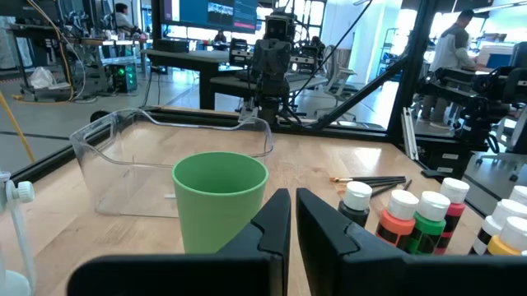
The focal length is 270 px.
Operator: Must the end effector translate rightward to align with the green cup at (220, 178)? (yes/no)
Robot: no
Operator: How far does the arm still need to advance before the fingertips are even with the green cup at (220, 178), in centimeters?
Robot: 15.3
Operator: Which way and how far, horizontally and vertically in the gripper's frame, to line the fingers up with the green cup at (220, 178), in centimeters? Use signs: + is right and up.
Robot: [-5.8, -6.5]
